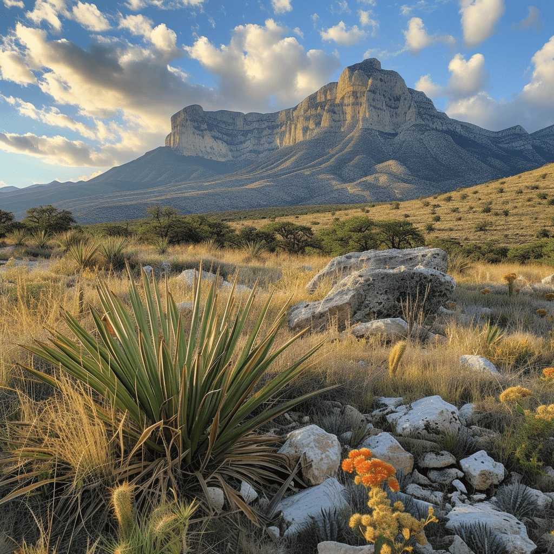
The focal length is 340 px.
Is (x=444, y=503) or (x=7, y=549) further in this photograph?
(x=444, y=503)

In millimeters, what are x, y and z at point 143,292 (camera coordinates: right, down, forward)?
(-2246, 259, 5680)

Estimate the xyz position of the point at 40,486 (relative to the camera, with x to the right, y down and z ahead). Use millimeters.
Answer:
(-1126, 994, 1610)

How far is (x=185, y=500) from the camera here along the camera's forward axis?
1.52 metres

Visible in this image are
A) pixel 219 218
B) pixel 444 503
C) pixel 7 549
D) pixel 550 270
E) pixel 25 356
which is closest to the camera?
pixel 7 549

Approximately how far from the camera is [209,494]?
162 centimetres

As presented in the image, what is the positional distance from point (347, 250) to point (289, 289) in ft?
23.3

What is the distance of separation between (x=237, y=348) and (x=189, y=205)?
73.3 metres

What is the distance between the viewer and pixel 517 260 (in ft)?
44.2

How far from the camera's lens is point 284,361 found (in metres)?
3.24

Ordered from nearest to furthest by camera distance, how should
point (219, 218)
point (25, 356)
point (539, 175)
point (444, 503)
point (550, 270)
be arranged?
point (444, 503)
point (25, 356)
point (550, 270)
point (539, 175)
point (219, 218)

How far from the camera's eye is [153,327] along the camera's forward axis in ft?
6.78

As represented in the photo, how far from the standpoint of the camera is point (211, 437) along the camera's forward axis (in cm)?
161

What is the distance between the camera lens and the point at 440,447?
2.21m

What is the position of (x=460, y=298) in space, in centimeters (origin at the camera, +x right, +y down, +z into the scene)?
(359, 43, 664)

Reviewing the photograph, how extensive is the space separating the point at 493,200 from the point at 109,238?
26823 millimetres

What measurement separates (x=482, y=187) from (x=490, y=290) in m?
30.1

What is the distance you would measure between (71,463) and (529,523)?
7.30 feet

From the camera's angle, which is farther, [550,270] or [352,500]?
[550,270]

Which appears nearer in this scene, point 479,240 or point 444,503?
point 444,503

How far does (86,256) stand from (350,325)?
646 cm

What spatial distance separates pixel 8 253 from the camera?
1014cm

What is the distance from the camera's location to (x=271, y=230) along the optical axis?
1528 centimetres
